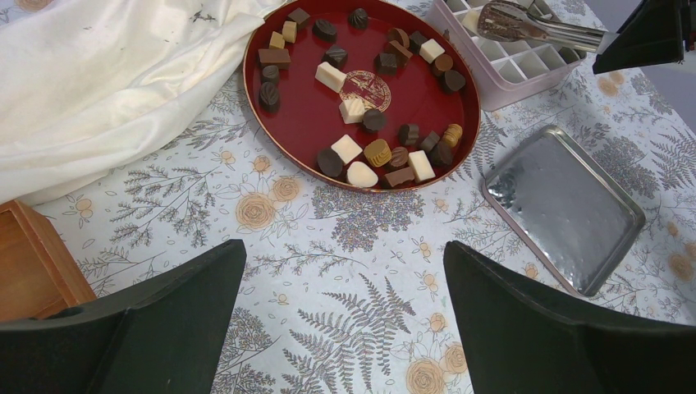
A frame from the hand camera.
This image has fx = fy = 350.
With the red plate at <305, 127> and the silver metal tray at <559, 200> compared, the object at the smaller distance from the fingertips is the red plate.
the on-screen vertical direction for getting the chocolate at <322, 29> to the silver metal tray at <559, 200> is down
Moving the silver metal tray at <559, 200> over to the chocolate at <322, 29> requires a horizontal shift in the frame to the left.
